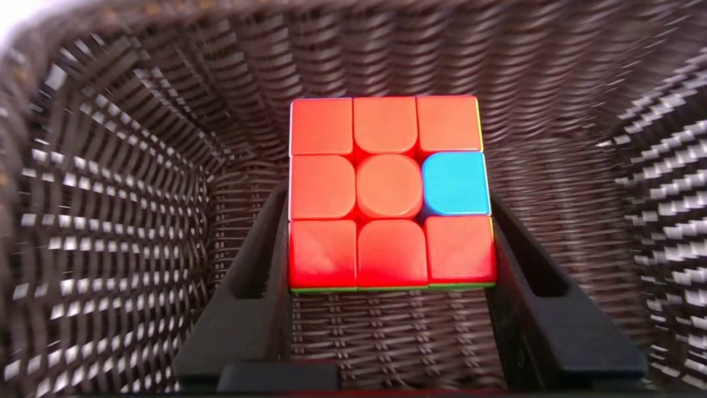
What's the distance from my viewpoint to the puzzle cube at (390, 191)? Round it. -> 0.11 meters or so.
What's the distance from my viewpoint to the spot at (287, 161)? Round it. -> 0.21 meters or so.
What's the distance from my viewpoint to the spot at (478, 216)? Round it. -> 0.11 meters or so.
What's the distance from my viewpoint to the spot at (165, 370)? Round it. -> 0.16 meters or so.
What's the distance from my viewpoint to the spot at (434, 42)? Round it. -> 0.14 meters or so.
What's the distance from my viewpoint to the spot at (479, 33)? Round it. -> 0.14 meters or so.
